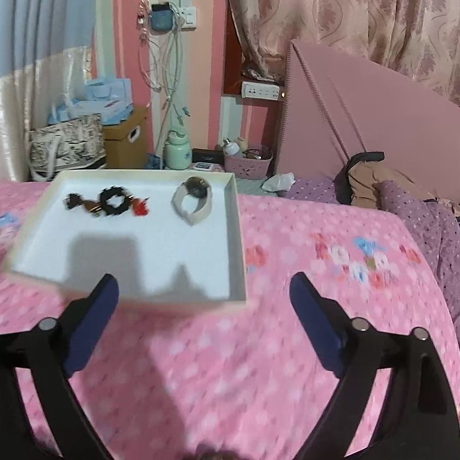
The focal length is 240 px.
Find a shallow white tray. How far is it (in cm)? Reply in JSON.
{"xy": [167, 262], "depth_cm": 31.2}
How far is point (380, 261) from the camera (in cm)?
30.3
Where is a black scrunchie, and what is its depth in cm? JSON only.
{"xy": [115, 191], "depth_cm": 39.2}
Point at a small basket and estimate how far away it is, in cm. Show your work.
Location: (244, 168)
Opposite edges: (224, 162), (270, 162)
Apparent size = 270 - 224 = 46 px
Physical size ≈ 18.3 cm
Depth = focal length × physical size / apparent size = 240 × 18.3 / 46 = 95.5 cm
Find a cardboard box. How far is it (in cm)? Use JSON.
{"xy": [124, 140], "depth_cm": 80.5}
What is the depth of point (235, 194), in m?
0.362
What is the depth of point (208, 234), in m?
0.349
